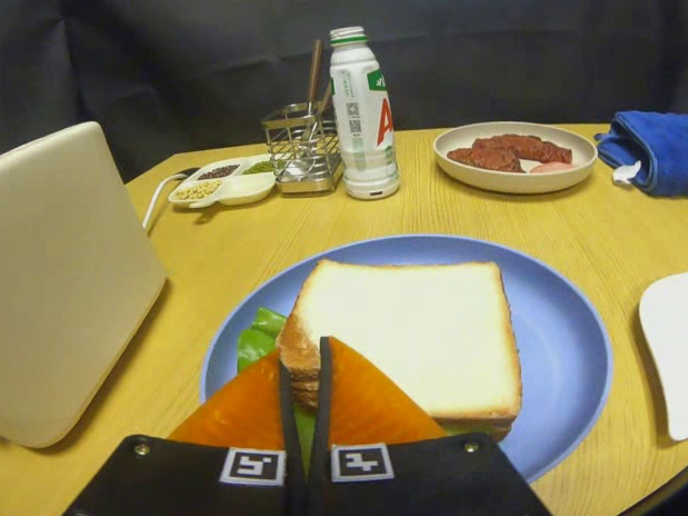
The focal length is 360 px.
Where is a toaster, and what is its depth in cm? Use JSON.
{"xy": [11, 296], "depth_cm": 13.9}
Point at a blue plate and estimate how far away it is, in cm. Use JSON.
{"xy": [567, 340], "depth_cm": 14.9}
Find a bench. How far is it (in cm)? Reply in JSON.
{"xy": [617, 235], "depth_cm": 24.0}
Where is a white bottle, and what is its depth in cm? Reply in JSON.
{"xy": [364, 116], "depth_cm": 36.5}
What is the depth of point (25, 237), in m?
0.16
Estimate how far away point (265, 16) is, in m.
0.66
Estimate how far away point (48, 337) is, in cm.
15.7
